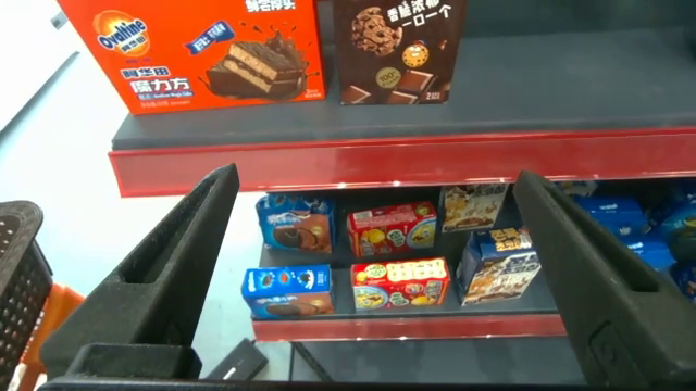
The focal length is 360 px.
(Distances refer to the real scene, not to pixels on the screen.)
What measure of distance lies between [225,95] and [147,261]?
0.235 meters

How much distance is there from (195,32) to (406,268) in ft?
1.346

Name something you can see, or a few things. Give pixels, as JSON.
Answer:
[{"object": "mesh basket", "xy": [16, 270]}]

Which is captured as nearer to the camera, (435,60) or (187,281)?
(187,281)

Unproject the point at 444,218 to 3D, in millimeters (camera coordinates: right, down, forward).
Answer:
(170, 32, 640)

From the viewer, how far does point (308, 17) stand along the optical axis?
0.827ft

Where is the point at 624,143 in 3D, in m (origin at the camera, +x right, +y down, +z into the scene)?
(0.207, -0.043, 0.270)

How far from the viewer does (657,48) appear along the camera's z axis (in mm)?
332

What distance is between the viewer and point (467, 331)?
1.885 feet

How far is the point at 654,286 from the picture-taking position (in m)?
0.082

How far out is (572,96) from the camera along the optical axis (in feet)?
0.950

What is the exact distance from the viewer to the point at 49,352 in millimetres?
65

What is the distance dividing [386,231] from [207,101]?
38.9cm

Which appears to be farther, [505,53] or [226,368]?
[226,368]

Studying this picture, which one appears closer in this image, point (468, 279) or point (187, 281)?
point (187, 281)

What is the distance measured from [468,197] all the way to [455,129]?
360 millimetres

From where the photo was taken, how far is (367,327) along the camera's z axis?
1.905ft

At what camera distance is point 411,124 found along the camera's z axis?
0.274 meters
